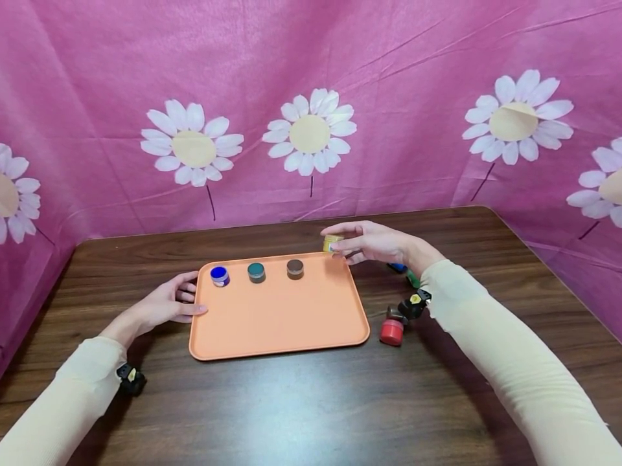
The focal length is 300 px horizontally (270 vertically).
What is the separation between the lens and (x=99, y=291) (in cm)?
55.8

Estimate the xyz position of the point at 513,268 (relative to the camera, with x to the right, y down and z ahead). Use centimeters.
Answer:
(39.8, 7.8, 63.1)

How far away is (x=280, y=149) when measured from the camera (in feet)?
1.994

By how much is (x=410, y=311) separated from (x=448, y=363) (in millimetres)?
114

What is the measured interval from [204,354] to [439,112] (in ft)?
2.096

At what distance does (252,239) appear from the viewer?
682mm

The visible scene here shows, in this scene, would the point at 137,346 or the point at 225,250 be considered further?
the point at 225,250

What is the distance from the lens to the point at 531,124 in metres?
0.590

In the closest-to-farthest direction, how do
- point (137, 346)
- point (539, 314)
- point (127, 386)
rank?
point (127, 386) < point (137, 346) < point (539, 314)

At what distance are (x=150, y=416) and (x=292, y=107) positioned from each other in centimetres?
59.7

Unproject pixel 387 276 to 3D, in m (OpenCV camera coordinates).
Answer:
(0.151, 0.096, 0.615)

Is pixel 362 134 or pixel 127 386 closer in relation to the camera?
pixel 127 386

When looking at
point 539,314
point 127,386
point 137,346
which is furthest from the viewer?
point 539,314

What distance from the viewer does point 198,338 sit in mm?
488

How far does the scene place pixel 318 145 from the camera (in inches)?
24.00

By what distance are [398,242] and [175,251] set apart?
0.468 meters

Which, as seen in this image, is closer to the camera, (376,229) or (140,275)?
(376,229)

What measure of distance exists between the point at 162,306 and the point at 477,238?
2.147 feet

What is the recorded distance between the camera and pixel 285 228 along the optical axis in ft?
2.336

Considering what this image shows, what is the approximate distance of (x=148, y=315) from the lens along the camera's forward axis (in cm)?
43.7

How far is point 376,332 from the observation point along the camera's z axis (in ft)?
1.689

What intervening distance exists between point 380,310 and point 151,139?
52.9 centimetres

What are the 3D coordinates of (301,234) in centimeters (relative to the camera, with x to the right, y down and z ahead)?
(-2.4, 0.3, 69.8)
